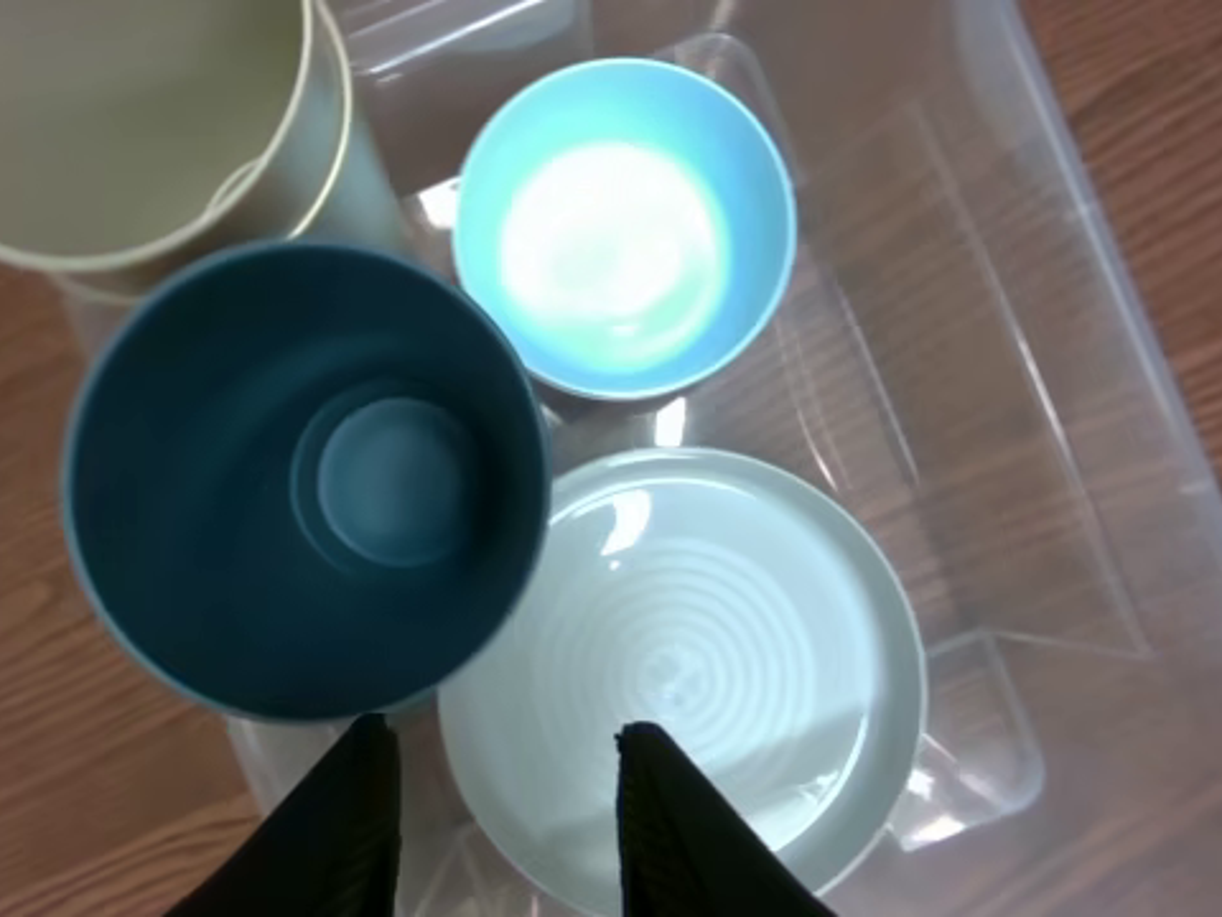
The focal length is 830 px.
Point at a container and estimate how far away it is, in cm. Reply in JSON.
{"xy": [950, 383], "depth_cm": 32.2}
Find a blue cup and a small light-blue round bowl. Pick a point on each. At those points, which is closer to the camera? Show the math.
Blue cup: pixel (215, 508), depth ~ 21.1 cm
Small light-blue round bowl: pixel (627, 194), depth ~ 32.3 cm
Depths: 21.1 < 32.3
Closer to the camera: blue cup
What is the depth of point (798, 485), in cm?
32.3
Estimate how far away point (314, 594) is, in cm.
23.8
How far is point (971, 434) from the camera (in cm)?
32.1
